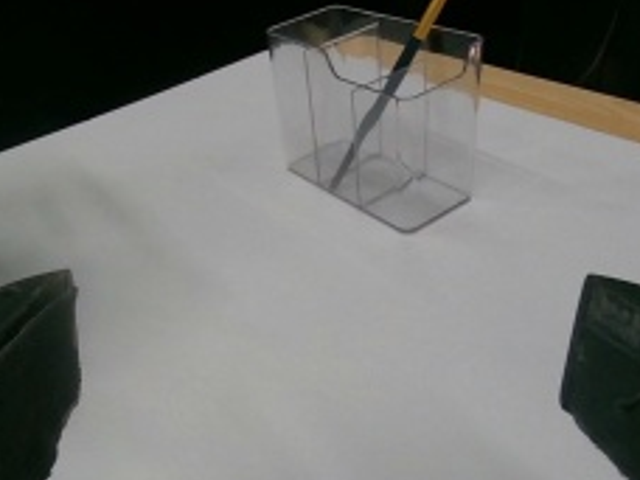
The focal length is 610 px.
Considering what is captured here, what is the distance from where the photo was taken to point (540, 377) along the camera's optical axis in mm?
276

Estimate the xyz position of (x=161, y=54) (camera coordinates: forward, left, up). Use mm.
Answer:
(1186, 311, 361)

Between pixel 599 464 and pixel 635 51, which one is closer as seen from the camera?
pixel 599 464

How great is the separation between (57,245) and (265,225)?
14.3 centimetres

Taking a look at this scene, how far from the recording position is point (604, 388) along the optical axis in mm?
79

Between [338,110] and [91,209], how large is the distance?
196 millimetres

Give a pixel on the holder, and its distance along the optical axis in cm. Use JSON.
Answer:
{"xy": [383, 116], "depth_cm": 33.9}

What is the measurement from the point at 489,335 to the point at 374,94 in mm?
140

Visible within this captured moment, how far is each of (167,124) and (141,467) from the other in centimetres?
35.6

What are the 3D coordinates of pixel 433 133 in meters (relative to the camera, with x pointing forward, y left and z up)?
(0.348, -0.061, 0.058)

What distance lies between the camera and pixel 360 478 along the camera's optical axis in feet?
0.79

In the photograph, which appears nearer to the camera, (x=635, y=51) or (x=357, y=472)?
(x=357, y=472)

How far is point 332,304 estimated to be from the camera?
0.33 meters

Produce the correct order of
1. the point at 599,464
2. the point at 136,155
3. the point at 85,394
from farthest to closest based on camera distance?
the point at 136,155
the point at 85,394
the point at 599,464

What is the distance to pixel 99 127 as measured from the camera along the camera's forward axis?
1.818 ft

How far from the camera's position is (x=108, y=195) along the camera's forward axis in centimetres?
45.0

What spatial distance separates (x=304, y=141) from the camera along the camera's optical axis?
0.42 metres

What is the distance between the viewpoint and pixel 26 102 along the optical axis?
1.11 meters
